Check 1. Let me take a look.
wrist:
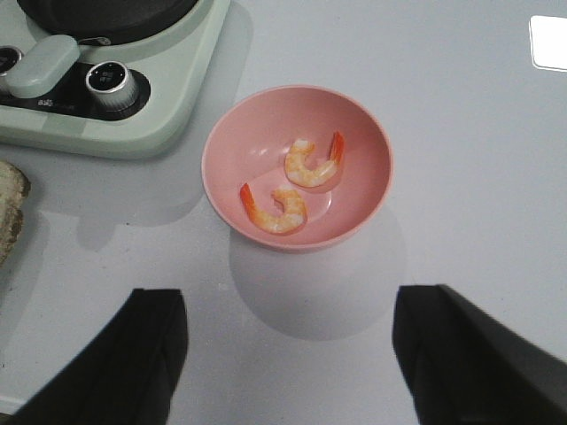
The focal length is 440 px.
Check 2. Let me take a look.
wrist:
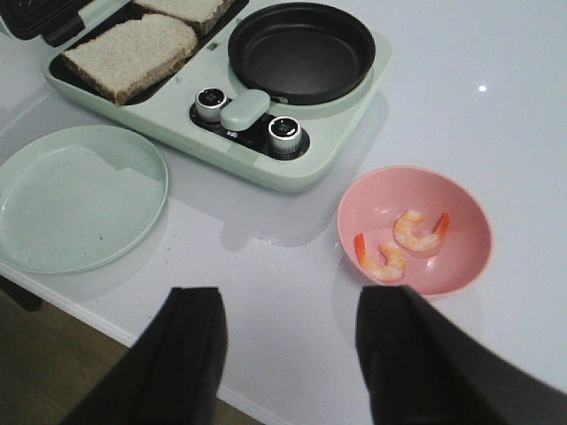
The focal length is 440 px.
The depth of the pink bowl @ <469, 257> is 39.0 centimeters.
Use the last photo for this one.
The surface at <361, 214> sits 42.6 centimeters from the camera.
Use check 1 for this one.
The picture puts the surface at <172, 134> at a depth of 33.7 centimeters.
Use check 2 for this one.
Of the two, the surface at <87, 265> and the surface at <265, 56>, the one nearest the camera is the surface at <87, 265>.
